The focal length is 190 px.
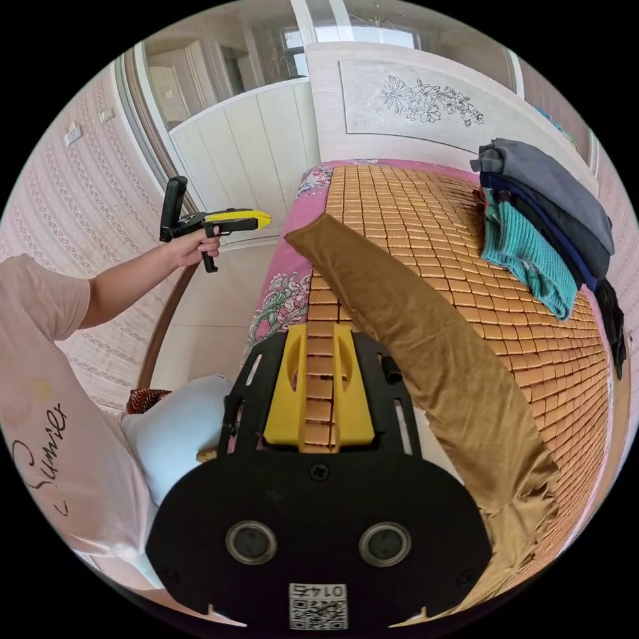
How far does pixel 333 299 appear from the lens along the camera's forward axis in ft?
0.844

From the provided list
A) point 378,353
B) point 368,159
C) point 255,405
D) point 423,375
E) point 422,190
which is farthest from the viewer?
point 368,159

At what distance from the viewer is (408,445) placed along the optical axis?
0.175 feet

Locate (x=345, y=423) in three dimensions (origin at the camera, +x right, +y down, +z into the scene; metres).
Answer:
(0.009, 0.036, 0.062)

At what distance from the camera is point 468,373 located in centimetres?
18.4

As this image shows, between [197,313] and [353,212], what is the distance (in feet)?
3.703

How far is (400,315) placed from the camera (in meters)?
0.231

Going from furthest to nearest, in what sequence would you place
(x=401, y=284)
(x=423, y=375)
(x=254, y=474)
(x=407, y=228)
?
(x=407, y=228) > (x=401, y=284) > (x=423, y=375) > (x=254, y=474)

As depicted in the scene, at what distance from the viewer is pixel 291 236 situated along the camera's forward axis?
1.093 feet

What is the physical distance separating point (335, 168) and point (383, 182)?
187 mm

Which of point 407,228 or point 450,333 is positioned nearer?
point 450,333

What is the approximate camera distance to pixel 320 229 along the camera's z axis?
1.078 ft

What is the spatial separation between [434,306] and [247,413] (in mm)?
255

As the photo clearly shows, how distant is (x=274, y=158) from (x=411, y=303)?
91.6 centimetres

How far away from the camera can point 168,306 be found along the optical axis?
1.049 m

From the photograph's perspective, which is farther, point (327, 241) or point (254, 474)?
point (327, 241)

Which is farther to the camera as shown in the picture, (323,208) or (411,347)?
(323,208)

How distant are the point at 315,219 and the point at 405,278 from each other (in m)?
0.221

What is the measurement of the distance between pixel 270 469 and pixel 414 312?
23.9cm

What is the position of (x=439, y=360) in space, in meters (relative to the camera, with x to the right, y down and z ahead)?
(0.144, 0.043, 0.198)

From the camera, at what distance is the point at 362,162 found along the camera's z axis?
1.600ft

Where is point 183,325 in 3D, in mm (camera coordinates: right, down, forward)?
(-898, 6, 1030)

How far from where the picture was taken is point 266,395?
0.071 meters
